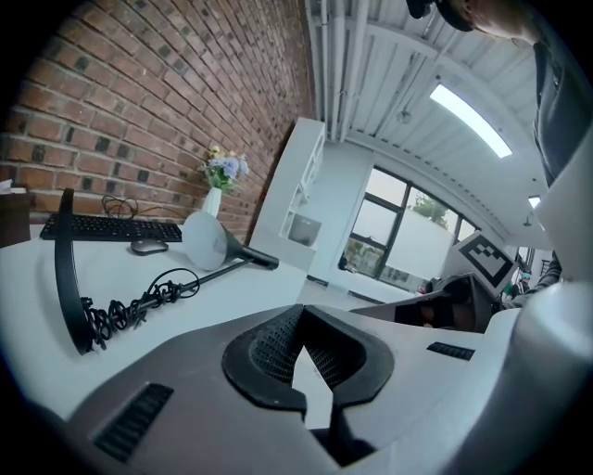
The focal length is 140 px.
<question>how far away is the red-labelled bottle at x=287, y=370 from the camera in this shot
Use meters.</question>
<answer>not in the image</answer>
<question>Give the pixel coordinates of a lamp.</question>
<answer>x=208, y=239</answer>
